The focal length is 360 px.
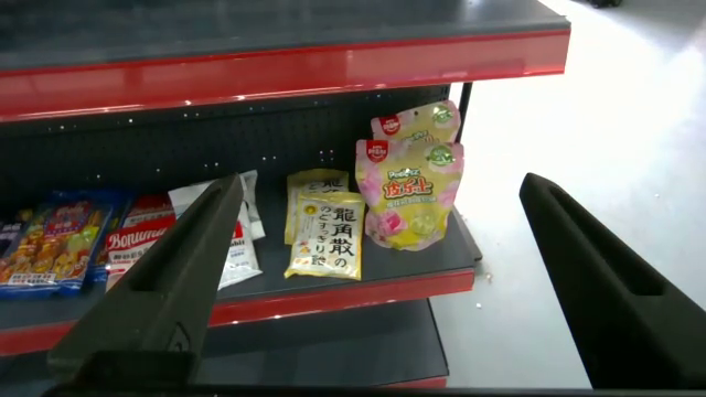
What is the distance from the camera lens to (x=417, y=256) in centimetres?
67.2

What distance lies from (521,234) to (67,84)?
144.5 cm

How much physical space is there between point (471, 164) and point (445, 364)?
968mm

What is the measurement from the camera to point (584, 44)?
7.547ft

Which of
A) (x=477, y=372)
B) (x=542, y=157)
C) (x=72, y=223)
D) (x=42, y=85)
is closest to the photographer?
(x=42, y=85)

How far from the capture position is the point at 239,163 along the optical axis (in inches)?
30.98

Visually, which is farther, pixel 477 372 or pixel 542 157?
pixel 542 157

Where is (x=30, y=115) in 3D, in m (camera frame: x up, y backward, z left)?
(0.072, -0.304, 0.271)

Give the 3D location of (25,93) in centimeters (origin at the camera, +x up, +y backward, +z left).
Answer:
(8.9, -30.0, 27.1)

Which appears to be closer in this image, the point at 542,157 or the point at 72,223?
the point at 72,223

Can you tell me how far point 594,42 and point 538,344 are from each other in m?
2.106

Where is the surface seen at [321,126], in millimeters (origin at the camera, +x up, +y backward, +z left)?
(154, -755, 65)

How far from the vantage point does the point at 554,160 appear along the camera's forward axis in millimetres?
1685

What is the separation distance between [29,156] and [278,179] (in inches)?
18.82

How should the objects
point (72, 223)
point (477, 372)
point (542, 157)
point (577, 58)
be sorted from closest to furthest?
point (72, 223)
point (477, 372)
point (542, 157)
point (577, 58)

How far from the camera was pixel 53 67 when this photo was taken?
0.297 metres

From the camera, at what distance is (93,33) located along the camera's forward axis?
35.0cm

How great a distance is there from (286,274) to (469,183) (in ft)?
3.797

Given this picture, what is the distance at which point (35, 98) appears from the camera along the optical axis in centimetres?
30.3

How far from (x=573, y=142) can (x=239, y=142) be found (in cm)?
165.4

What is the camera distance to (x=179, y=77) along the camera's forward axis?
307 mm

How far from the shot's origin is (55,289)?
0.611 metres

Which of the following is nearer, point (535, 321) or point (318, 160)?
point (318, 160)
